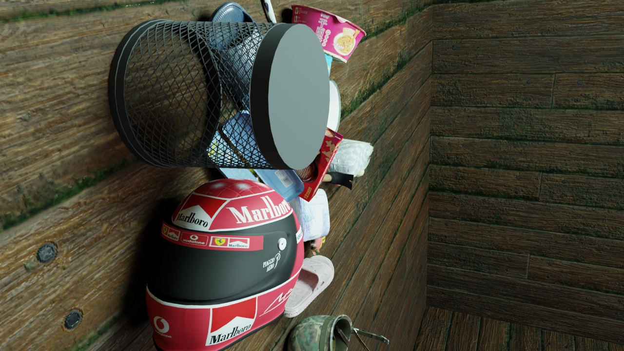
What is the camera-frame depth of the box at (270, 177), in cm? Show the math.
Edge pixels: (225, 122), (289, 201)
Actual span across the line of sight ≈ 18.9 cm
Apparent span = √((289 - 225)² + (201 - 122)²) = 102 px
Focal length ≈ 450 px
Depth = focal length × actual span / apparent span = 450 × 18.9 / 102 = 83.4 cm
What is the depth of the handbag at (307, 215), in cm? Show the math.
Edge pixels: (298, 196), (314, 239)
Actual span across the line of sight ≈ 11.2 cm
Apparent span = √((314 - 298)² + (239 - 196)²) = 46 px
Depth = focal length × actual span / apparent span = 450 × 11.2 / 46 = 109.6 cm
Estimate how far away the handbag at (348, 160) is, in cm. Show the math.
Edge pixels: (360, 141), (340, 184)
Actual span across the line of sight ≈ 13.9 cm
Apparent span = √((360 - 340)² + (184 - 141)²) = 47 px
Depth = focal length × actual span / apparent span = 450 × 13.9 / 47 = 133.1 cm
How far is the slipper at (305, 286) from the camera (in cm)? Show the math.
Edge pixels: (318, 254), (292, 317)
Actual span across the line of sight ≈ 16.9 cm
Apparent span = √((318 - 292)² + (317 - 254)²) = 68 px
Depth = focal length × actual span / apparent span = 450 × 16.9 / 68 = 111.8 cm
